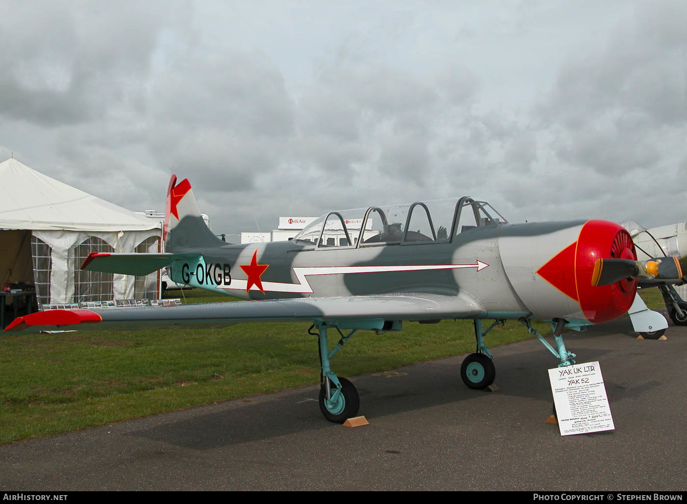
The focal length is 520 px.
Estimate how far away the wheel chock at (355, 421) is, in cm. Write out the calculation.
Opposite edges: (342, 424), (367, 420)
Actual size ≈ 26.2 cm
Size in the image = √((367 − 342)² + (424 − 420)²) = 25 px
Depth = focal length × actual size / size in the image = 520 × 26.2 / 25 = 545.0 cm
